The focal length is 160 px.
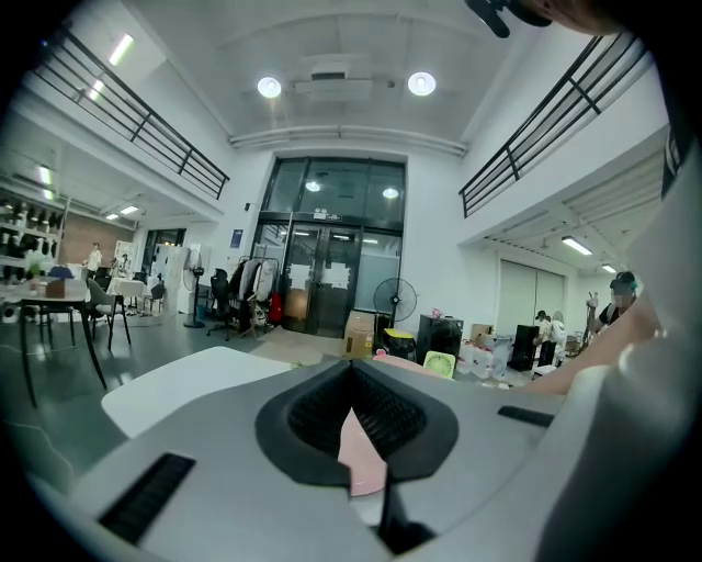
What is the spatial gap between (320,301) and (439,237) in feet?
10.818

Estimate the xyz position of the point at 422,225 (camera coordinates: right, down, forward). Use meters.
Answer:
(1.748, -1.280, 3.766)

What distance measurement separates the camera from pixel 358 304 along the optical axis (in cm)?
402.6

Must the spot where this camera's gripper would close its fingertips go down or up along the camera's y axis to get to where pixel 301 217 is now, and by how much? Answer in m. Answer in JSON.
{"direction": "up", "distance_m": 1.658}

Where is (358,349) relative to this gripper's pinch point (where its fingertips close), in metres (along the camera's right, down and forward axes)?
(0.130, 1.277, 2.856)

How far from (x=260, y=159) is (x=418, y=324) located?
6445 millimetres

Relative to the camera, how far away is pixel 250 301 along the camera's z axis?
2.945 metres

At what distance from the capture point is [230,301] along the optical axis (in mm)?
3382

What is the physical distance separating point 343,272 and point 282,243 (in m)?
1.896

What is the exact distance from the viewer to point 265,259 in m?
3.833

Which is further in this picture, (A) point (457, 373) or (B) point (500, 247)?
(B) point (500, 247)

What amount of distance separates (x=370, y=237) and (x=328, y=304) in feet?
6.486

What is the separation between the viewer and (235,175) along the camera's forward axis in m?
4.170

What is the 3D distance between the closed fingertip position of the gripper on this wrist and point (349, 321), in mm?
3391

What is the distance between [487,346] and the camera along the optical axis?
3.007m

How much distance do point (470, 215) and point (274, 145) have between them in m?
5.876

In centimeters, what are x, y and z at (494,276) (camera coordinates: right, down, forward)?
(372.7, -5.8, 356.3)

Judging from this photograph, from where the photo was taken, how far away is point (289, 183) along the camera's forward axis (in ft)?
14.777

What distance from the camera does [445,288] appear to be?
361.7 centimetres

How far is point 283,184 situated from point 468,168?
5.306 meters

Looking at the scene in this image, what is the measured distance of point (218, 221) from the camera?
4.014 m

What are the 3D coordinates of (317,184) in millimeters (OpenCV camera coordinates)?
(-957, -2703, 4418)

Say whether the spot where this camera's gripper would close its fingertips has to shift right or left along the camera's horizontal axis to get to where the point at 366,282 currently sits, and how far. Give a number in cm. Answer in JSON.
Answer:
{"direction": "right", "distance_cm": 38.8}

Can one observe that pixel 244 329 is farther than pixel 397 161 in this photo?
No
